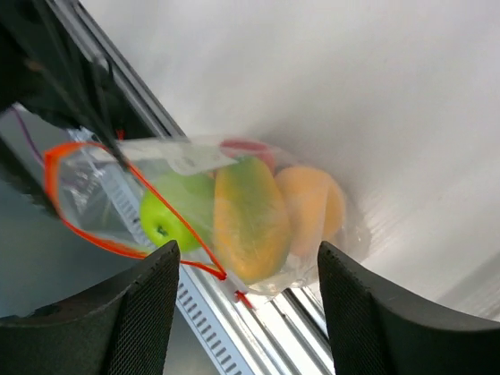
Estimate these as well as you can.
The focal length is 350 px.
- What is the fingertip distance to the long yellow fruit seen at (x=250, y=219)? Answer in inches. Format: JSON
- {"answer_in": 6.1}
- Lateral offset direction of the orange round fruit seen at (x=312, y=206) relative to the TCP: left or right? Format: JSON
- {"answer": "right"}
- How much farther forward along the approach axis is the orange round fruit seen at (x=312, y=206) than the fingertips? Answer in inches. Format: JSON
- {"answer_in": 5.7}
